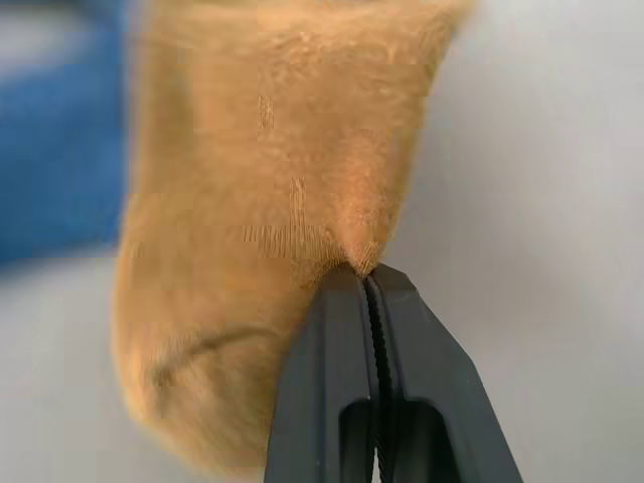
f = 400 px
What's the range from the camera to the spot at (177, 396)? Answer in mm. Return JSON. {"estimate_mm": 81}
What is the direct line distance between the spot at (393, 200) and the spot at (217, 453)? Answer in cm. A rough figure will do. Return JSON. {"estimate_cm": 7}
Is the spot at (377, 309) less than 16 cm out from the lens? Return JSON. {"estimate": true}
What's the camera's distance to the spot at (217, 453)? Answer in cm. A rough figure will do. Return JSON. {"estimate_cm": 8}
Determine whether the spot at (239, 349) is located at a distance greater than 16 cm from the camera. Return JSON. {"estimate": false}
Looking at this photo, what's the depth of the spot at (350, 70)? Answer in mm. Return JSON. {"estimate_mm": 91}
